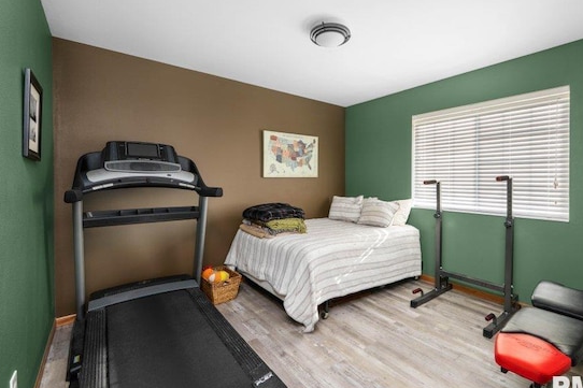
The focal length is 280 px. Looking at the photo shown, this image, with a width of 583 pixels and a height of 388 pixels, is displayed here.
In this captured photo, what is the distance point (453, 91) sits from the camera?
10.4 ft

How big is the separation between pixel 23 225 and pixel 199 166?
5.94ft

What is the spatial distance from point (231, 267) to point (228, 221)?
21.3 inches

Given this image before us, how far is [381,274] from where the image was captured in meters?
3.03

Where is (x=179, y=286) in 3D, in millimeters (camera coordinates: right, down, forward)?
(-1020, 844, 2740)

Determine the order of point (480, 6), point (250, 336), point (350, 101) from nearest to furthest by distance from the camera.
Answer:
point (480, 6) → point (250, 336) → point (350, 101)

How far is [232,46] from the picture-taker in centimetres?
265

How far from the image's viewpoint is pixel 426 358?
2.05m

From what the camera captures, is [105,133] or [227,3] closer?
[227,3]

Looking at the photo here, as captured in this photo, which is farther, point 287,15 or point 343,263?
point 343,263

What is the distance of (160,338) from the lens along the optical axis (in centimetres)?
194

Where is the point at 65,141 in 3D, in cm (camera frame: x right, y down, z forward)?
(-200, -48, 266)

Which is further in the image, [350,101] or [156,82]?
[350,101]

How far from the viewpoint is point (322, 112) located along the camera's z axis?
14.5 feet

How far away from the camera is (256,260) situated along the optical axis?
3.09 metres

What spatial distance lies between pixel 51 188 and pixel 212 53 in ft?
6.00

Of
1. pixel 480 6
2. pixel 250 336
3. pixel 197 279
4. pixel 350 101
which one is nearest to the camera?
pixel 480 6

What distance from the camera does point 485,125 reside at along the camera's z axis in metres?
2.94

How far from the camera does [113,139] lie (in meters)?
2.86

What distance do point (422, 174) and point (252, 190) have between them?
7.35ft

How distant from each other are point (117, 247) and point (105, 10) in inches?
81.1

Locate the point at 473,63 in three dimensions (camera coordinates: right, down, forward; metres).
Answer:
(1.92, -1.37, 2.80)

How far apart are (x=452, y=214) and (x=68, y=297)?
3.97 meters
